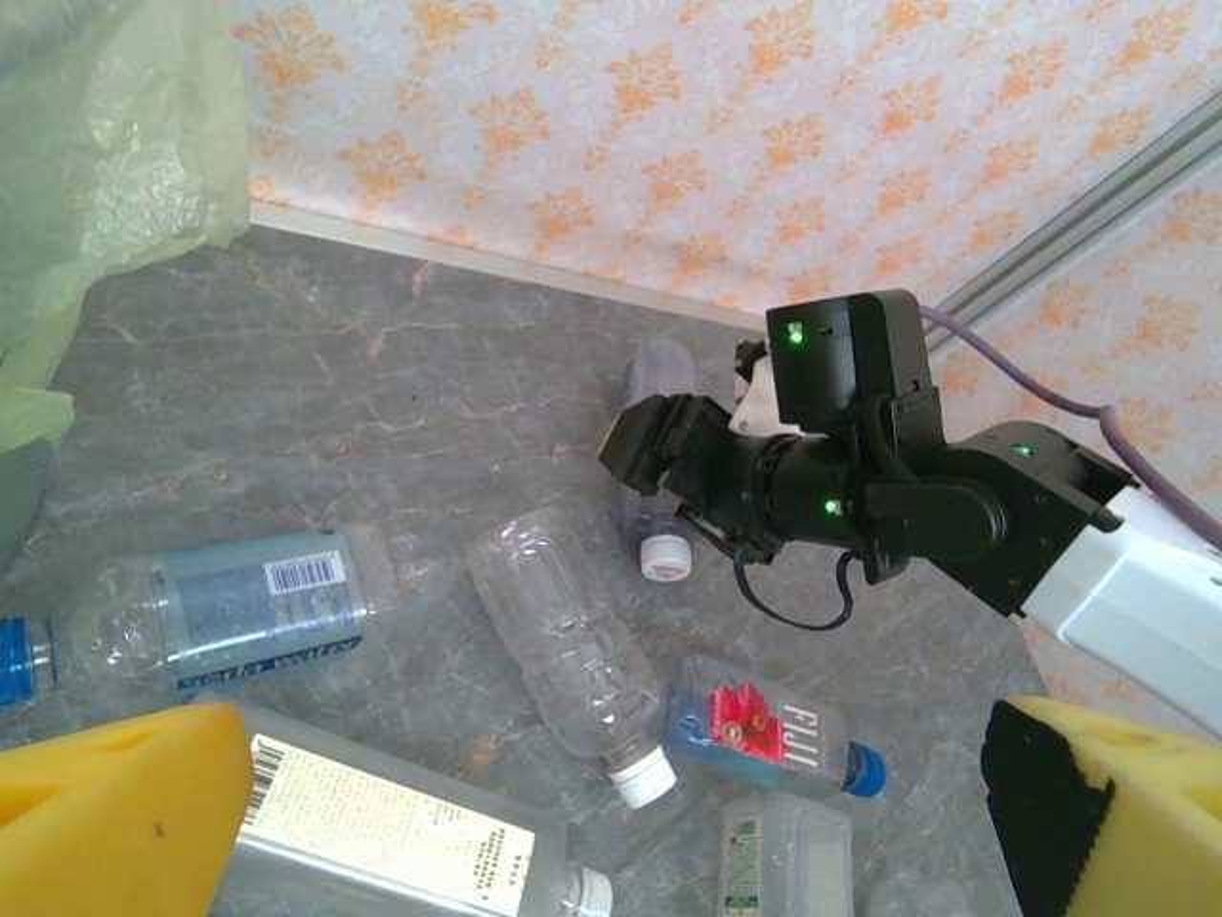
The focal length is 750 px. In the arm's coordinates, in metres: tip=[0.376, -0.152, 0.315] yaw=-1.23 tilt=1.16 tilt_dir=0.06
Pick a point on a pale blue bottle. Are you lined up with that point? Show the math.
Pale blue bottle: pixel (230, 608)
Spot straight below the gripper: (216, 914)
Offset right in the picture ≈ -0.033 m
Offset up in the picture ≈ 0.104 m
Picture right, in the arm's axes = (cos(yaw), sin(yaw)) = (cos(-1.23), sin(-1.23)) = (0.334, -0.942)
Picture up, in the arm's axes = (-sin(yaw), cos(yaw)) = (0.942, 0.334)
Move = offset right * picture right + offset up * picture up = -0.033 * (0.334, -0.942) + 0.104 * (0.942, 0.334) = (0.087, 0.066) m
New position = tip + move = (0.376, -0.152) + (0.087, 0.066) = (0.463, -0.086) m
Length of the move = sqrt(0.087^2 + 0.066^2) = 0.109 m
Lined up (within 0.02 m)? 0.109 >= 0.02, so no
